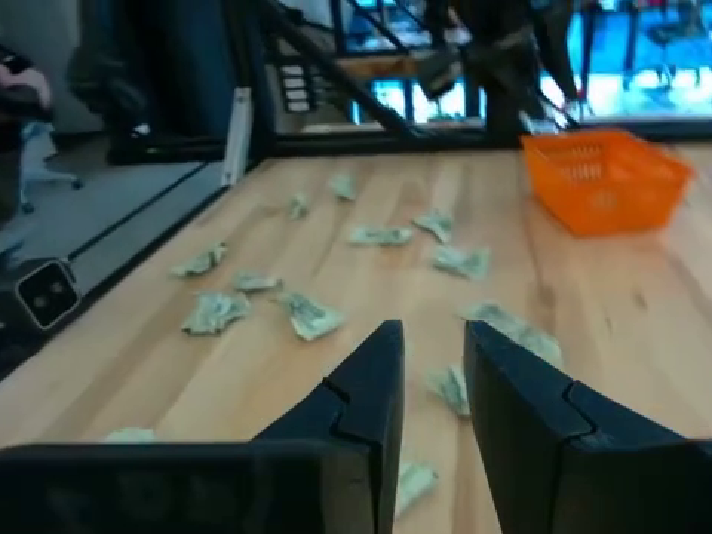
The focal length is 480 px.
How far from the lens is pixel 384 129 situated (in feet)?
2.454

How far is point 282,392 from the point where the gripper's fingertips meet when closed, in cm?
22.0

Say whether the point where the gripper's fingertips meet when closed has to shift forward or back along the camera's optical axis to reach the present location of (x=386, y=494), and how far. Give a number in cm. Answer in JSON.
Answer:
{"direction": "back", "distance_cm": 3.7}

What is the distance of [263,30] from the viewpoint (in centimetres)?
70.8

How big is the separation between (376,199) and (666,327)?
13.42 inches

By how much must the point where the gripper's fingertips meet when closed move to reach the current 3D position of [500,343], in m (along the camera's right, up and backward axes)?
(0.008, 0.003, 0.014)

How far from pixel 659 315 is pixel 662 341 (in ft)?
0.101

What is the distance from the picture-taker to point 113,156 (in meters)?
0.829

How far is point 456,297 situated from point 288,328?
0.130 metres

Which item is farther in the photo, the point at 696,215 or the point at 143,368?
the point at 696,215

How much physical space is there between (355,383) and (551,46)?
0.428 meters

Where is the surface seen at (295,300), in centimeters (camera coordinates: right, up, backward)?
(-4.6, -2.6, -38.2)

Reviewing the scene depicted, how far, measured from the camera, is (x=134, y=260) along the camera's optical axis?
50.3 centimetres

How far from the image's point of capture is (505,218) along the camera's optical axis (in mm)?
482

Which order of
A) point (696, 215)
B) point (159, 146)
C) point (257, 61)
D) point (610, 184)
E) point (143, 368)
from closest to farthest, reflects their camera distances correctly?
1. point (143, 368)
2. point (610, 184)
3. point (696, 215)
4. point (257, 61)
5. point (159, 146)

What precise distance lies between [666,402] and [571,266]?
154 millimetres

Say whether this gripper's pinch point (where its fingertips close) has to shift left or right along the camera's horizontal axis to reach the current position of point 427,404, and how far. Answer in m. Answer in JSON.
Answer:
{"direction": "right", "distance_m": 0.023}

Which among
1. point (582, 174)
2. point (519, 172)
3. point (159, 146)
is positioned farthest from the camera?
point (159, 146)

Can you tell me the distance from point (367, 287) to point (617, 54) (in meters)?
3.849

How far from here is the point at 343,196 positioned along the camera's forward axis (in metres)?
0.586

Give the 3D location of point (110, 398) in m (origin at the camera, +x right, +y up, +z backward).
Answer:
(-0.158, -0.085, -0.326)

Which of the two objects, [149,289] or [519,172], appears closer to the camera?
[149,289]

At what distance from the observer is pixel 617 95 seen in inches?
136.03

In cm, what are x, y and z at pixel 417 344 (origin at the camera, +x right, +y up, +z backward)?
(4.3, -5.3, -33.1)

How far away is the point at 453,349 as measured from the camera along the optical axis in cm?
32.1

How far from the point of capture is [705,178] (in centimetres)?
50.4
